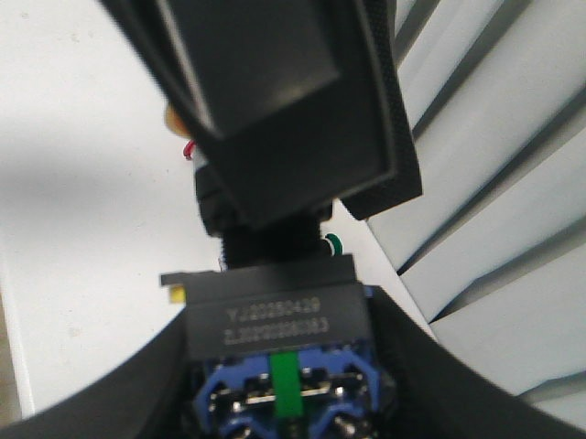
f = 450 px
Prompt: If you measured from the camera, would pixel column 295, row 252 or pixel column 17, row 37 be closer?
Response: Pixel column 295, row 252.

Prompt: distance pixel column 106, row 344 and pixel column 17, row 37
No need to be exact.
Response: 48 cm.

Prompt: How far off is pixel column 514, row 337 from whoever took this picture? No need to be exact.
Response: 51 cm.

